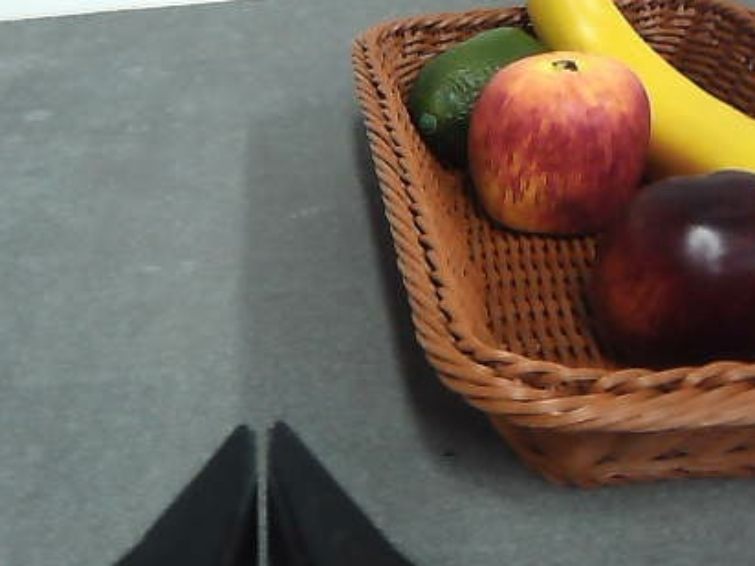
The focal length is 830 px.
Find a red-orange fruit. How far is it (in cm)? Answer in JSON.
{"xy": [556, 141], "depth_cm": 31.1}
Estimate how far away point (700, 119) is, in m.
0.337
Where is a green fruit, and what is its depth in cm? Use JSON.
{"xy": [466, 83], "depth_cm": 37.2}
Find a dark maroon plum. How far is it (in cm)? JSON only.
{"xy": [704, 266], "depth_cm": 24.0}
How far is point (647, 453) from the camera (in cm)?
23.4
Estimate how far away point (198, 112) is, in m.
0.510
